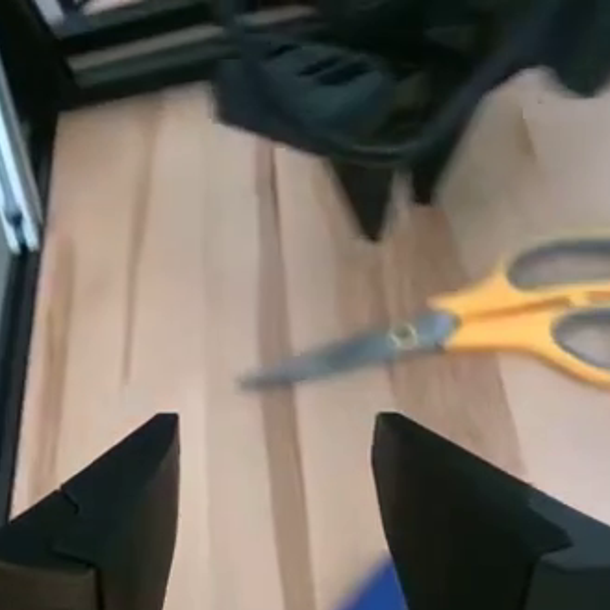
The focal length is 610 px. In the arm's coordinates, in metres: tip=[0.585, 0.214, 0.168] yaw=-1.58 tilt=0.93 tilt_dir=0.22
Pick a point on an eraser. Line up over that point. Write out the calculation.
Eraser: pixel (364, 609)
Spot straight below the gripper: (358, 577)
Error right in the image ~ 0.001 m
Error up in the image ~ -0.012 m
Image right, in the arm's axes = (cos(yaw), sin(yaw)) = (cos(-1.58), sin(-1.58)) = (-0.009, -1.000)
Image up, in the arm's axes = (-sin(yaw), cos(yaw)) = (1.000, -0.009)
Move = error right * image right + error up * image up = 0.001 * (-0.009, -1.000) + (-0.012) * (1.000, -0.009) = (-0.012, -0.001) m
Goal = tip + move = (0.585, 0.214) + (-0.012, -0.001) = (0.573, 0.213) m
Distance to move = sqrt((-0.012)**2 + (-0.001)**2) = 0.012 m
Lined up to begin with (within 0.02 m)? 0.012 < 0.02, so yes
